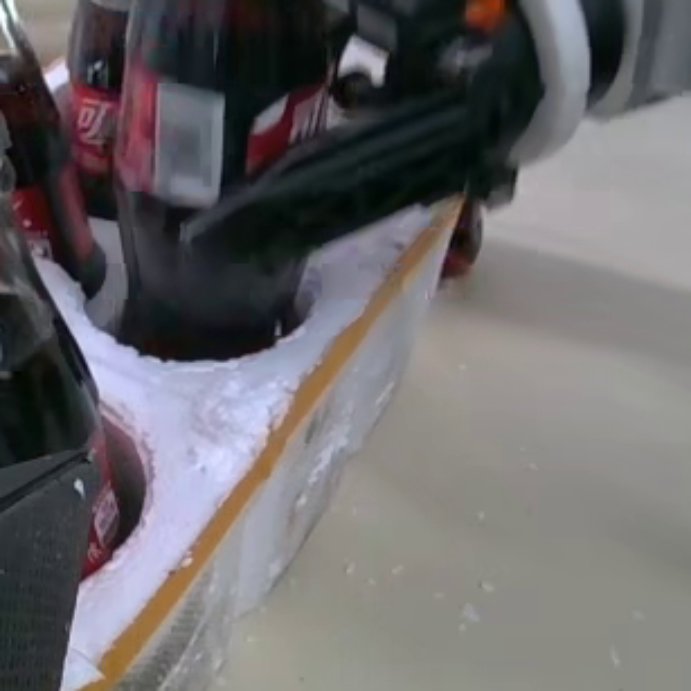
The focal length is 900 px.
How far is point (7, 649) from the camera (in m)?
0.076
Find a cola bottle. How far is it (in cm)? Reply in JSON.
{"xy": [223, 86], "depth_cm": 20.6}
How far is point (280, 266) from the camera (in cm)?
22.9
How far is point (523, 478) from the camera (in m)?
0.340
